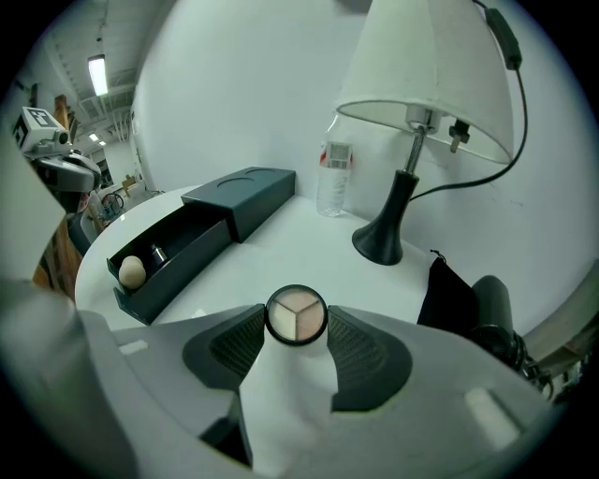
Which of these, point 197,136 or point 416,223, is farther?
point 197,136

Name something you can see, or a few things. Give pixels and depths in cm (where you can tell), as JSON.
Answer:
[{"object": "black cylinder", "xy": [491, 301]}, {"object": "round compact", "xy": [296, 314], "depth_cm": 10.9}, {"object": "beige egg-shaped sponge", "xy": [132, 271]}, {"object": "small dark bottle", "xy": [158, 254]}]

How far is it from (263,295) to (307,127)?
35.2 cm

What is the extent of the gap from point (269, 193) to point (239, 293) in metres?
0.19

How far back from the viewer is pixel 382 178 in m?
0.25

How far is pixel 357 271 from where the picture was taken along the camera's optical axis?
198 mm

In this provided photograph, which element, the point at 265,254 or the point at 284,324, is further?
the point at 265,254

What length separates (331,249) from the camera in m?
0.23

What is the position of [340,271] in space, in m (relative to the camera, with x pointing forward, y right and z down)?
(0.198, 0.062, 0.050)

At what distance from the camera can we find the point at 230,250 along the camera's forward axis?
0.22 metres

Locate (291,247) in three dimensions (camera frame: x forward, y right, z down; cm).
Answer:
(23.4, -1.0, 1.7)

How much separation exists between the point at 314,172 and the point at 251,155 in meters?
0.23

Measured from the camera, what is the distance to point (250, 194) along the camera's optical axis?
0.23m

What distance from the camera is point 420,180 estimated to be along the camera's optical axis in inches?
8.28

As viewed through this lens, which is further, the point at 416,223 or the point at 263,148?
the point at 263,148

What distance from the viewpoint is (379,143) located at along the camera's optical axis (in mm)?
224

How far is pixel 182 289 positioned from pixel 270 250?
14.3 centimetres

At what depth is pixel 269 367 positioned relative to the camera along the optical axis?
104 mm
